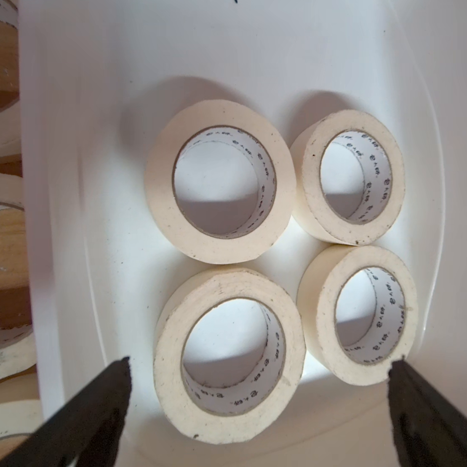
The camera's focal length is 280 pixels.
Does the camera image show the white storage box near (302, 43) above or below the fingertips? Above.
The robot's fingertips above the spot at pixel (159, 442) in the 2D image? Yes.
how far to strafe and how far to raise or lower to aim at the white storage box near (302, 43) 4.8 centimetres right, then 10.2 centimetres up.
